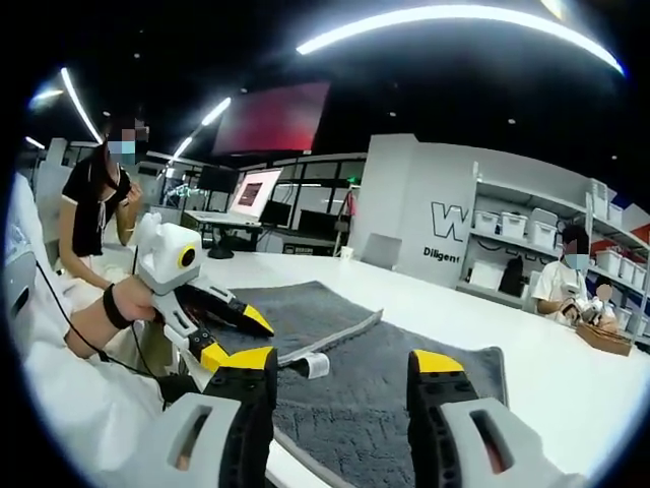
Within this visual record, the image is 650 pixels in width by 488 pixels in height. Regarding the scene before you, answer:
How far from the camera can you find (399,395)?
0.20m

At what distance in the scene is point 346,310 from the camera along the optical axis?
0.43 meters

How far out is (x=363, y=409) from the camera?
0.561ft

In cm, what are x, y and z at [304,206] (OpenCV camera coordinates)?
(-70.6, -103.1, 459.6)

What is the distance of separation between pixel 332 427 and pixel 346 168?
14.227 ft

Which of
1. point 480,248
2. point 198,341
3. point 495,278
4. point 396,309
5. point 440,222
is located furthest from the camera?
point 440,222

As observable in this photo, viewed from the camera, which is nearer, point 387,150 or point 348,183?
point 387,150

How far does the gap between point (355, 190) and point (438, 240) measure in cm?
183.2

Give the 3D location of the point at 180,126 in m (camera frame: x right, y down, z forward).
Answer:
(-3.478, -2.839, 3.192)

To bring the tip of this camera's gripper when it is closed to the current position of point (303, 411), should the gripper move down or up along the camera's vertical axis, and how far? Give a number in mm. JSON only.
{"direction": "down", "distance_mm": 85}

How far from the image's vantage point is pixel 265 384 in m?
0.07

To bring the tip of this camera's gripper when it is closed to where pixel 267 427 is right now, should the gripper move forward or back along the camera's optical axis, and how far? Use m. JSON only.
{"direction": "back", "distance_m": 0.068}

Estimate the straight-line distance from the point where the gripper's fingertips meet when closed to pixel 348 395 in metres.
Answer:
0.11

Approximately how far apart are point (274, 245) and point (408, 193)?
76.40 inches

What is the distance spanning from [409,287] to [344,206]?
2318 millimetres

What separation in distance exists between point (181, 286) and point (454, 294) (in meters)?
1.06

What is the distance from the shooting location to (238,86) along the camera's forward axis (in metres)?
2.19

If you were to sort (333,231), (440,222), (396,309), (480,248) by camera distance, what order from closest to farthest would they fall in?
(396,309) → (480,248) → (440,222) → (333,231)

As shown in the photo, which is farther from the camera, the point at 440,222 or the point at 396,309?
the point at 440,222

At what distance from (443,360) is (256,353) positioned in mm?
91

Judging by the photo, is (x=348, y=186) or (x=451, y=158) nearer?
(x=451, y=158)

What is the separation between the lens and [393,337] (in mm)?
360

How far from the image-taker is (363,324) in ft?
1.20

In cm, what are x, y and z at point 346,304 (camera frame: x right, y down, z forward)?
(2.3, 11.2, 47.1)

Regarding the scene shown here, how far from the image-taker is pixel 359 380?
22.0 cm

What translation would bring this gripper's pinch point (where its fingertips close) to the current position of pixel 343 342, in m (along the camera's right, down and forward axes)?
(0.000, 0.080, 0.184)

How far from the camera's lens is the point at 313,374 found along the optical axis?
0.21m
